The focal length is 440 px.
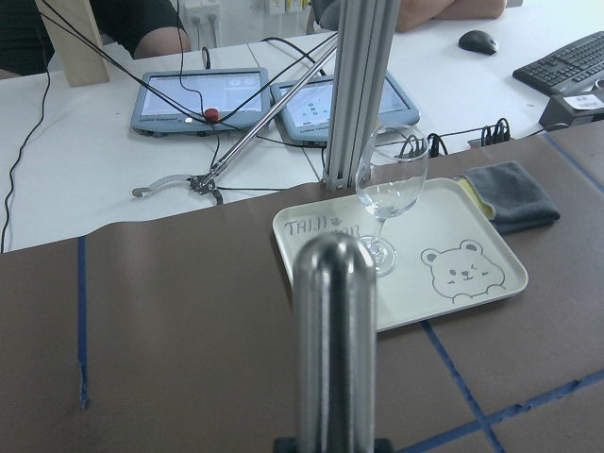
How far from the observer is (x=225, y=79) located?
3.460ft

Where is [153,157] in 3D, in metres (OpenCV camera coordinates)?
(-0.307, -0.148, 0.903)

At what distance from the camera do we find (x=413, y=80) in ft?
3.666

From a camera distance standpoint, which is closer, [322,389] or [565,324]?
[322,389]

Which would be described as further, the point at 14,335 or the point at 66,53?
the point at 66,53

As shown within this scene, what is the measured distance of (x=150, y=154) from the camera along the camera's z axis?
910 mm

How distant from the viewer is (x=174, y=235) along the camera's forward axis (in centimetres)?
62.7

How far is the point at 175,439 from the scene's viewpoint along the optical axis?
0.447m

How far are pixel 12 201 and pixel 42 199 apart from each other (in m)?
0.054

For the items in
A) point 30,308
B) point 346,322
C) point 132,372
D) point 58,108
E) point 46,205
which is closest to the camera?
point 346,322

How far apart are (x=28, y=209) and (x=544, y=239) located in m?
0.870

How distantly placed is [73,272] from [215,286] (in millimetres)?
191

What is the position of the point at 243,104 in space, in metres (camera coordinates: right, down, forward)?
(-0.133, -0.278, 0.978)

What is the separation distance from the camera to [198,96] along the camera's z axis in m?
1.008

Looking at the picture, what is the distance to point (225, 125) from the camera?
0.934 meters

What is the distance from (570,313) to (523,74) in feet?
2.600

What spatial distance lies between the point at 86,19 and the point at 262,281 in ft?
2.635

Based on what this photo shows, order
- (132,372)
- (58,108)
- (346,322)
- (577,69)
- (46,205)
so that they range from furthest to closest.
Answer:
(577,69), (58,108), (46,205), (132,372), (346,322)

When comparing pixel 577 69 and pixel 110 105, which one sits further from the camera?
pixel 577 69

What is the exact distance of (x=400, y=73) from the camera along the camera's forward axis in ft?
3.741

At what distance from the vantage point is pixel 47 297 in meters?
0.553

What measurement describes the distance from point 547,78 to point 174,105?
0.918 metres

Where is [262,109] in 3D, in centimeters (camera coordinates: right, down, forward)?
(-8.8, -26.4, 97.4)
